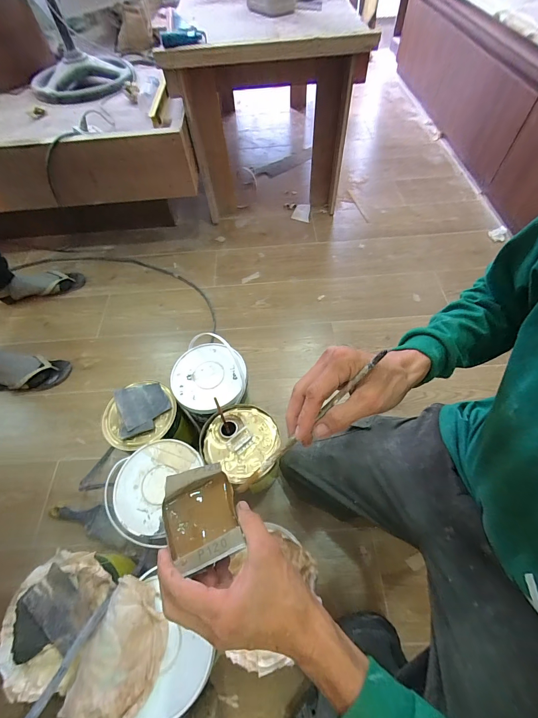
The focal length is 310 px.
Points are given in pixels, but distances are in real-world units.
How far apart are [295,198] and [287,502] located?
129.2 cm

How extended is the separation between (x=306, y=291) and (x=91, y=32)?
190.9 centimetres

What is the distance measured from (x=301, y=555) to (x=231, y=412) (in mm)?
300

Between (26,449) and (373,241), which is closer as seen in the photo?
(26,449)

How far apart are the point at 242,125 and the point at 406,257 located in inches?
56.57

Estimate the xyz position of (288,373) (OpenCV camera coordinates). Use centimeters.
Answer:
(6.0, 4.5, 94.2)

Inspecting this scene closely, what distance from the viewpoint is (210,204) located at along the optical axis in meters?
1.328

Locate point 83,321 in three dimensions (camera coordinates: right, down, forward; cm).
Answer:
(-67.2, -13.5, 111.4)

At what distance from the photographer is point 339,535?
0.721 meters

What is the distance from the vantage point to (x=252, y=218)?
53.56 inches

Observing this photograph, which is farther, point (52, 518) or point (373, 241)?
point (373, 241)

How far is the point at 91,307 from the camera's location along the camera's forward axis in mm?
1150

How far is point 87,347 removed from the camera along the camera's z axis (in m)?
1.037

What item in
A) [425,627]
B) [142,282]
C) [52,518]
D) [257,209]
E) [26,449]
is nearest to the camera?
[425,627]

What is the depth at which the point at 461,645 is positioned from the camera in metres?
0.326

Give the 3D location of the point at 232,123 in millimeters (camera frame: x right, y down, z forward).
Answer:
(-221, -1421, 1864)

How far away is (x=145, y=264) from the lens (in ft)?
4.106

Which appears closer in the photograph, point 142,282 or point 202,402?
point 202,402

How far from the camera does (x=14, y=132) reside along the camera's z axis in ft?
3.644

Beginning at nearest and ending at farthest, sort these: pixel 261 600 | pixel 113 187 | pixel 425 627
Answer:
pixel 261 600, pixel 425 627, pixel 113 187

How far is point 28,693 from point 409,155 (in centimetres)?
220.4

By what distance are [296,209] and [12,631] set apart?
151.8 cm

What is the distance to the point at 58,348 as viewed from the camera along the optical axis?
1.034m
